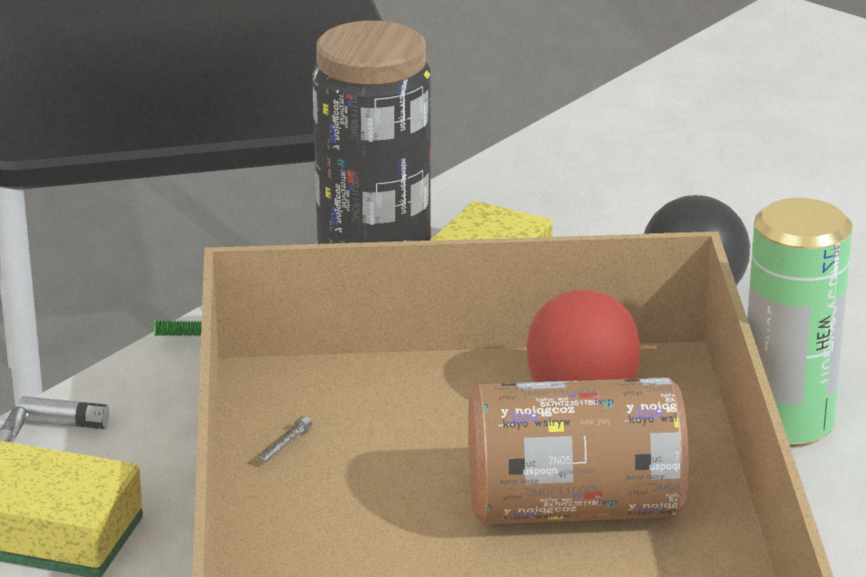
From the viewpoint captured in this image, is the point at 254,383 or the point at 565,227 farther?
the point at 565,227

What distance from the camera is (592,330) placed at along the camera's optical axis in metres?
1.40

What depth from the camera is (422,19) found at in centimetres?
378.8

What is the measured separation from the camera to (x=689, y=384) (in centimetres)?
146.2

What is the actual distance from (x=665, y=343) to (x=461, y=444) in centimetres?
16.4

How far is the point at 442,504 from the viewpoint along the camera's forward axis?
53.42 inches

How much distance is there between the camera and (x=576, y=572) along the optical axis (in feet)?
4.28

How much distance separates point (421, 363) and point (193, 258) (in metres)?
1.69

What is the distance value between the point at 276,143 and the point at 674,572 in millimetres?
1173

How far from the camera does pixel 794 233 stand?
4.419 ft

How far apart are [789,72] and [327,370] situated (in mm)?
530

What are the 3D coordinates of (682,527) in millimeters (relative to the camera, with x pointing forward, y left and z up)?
(1337, -133, -127)

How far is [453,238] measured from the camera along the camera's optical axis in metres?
1.56

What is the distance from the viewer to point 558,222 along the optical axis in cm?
164.1

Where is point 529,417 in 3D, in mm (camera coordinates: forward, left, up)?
(1303, -50, -67)

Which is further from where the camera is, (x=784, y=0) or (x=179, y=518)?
(x=784, y=0)

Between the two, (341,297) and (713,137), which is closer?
(341,297)
